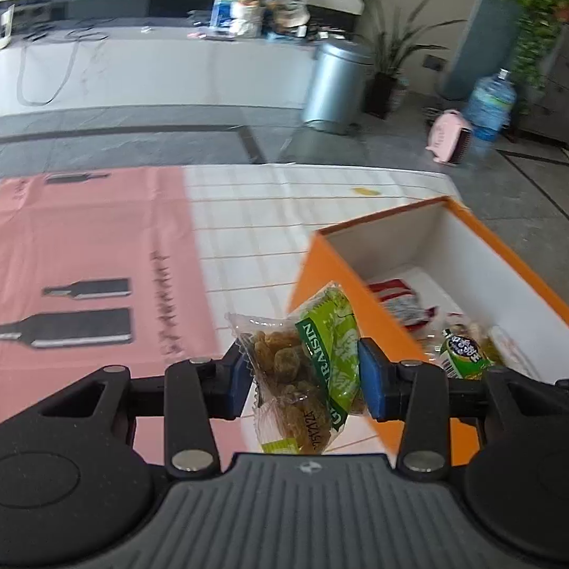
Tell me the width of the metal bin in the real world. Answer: 24.3 centimetres
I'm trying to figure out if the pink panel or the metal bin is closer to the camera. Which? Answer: The pink panel
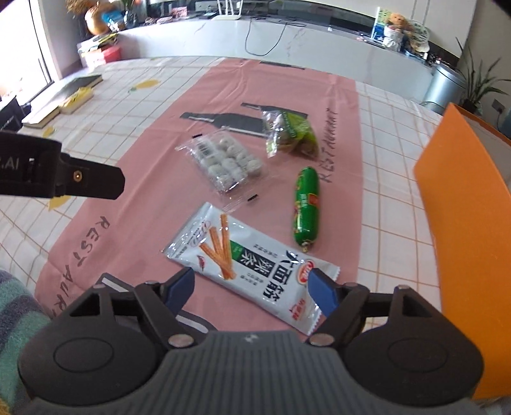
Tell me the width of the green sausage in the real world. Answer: 2.2 centimetres
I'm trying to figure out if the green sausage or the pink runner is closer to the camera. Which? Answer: The green sausage
